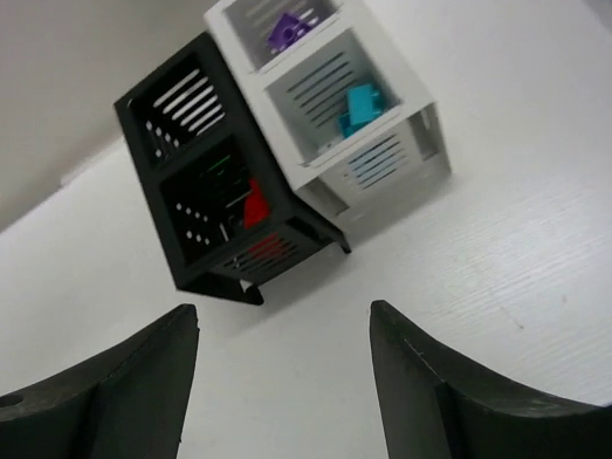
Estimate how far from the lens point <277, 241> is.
Around 36.5 centimeters.
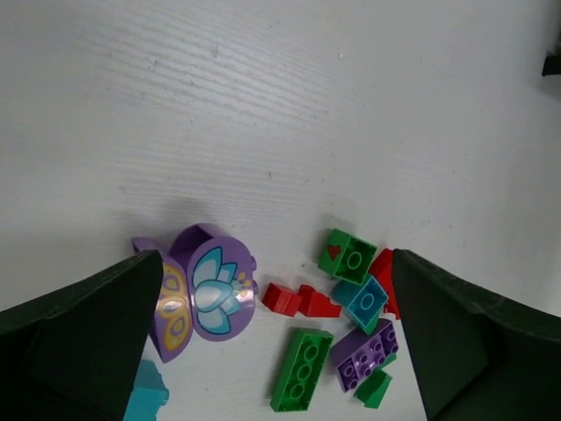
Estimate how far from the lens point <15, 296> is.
Around 19.2 centimeters.
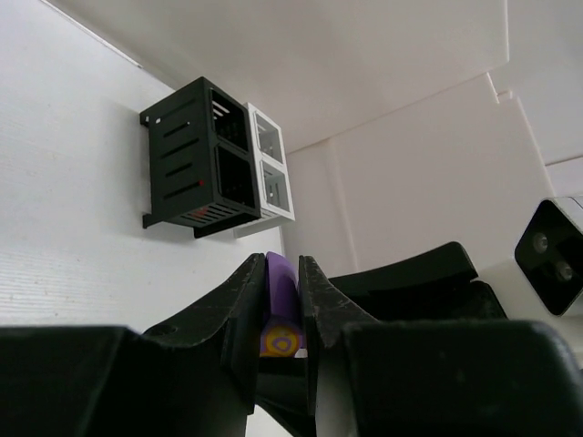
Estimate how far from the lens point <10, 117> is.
Around 37.9 centimeters.
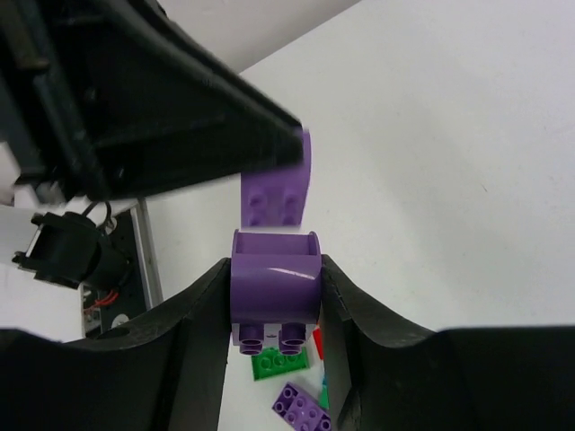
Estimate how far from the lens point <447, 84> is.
Around 46.5 centimeters.
